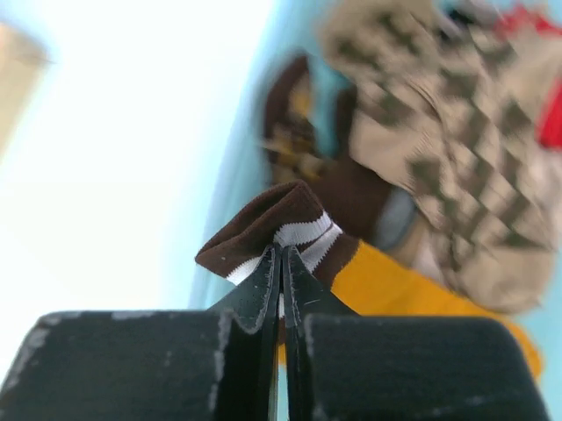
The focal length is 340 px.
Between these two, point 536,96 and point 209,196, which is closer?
point 536,96

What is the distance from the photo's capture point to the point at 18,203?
0.30 meters

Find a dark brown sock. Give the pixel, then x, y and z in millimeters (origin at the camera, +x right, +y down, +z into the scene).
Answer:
(347, 188), at (40, -16, 221)

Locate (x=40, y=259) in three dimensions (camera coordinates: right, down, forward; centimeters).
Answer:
(-20.9, 4.0, 29.1)

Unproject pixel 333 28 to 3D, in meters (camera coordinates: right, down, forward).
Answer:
(0.036, -0.138, 0.256)

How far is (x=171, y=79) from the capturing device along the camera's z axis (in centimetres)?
29.9

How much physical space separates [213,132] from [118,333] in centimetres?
27.5

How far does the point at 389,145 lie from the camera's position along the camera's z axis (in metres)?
0.22

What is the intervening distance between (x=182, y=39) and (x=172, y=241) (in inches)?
7.03

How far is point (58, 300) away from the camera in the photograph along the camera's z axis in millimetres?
286

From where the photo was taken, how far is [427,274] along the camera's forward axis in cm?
22.7

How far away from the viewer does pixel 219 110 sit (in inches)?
11.53

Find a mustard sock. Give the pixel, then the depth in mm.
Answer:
(413, 294), 166 mm

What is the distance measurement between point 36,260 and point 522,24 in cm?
40.6

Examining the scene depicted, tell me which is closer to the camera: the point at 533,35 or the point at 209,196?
the point at 533,35

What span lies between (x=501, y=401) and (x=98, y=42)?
37.7cm

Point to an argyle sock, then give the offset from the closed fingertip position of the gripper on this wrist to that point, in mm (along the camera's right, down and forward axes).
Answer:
(421,149), offset (87, -56, 64)

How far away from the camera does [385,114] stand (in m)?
0.22

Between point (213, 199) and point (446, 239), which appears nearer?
point (446, 239)

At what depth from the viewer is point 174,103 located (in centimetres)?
29.7
